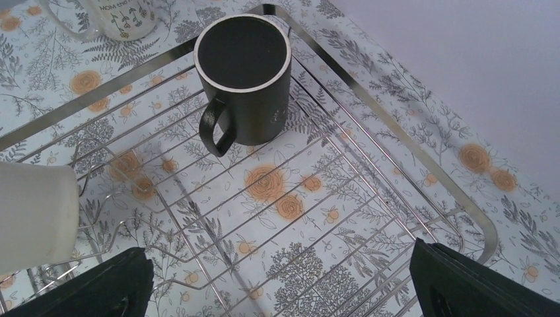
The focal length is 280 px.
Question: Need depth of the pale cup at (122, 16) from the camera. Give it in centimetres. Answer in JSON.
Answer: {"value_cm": 37.6}

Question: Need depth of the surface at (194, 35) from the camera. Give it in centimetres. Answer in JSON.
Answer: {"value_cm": 42.4}

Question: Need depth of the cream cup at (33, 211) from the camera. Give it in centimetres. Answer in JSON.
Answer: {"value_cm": 21.3}

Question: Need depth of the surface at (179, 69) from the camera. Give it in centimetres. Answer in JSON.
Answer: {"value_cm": 40.0}

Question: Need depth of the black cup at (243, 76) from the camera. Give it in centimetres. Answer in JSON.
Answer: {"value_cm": 23.0}

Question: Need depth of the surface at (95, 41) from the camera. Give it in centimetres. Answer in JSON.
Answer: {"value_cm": 41.7}

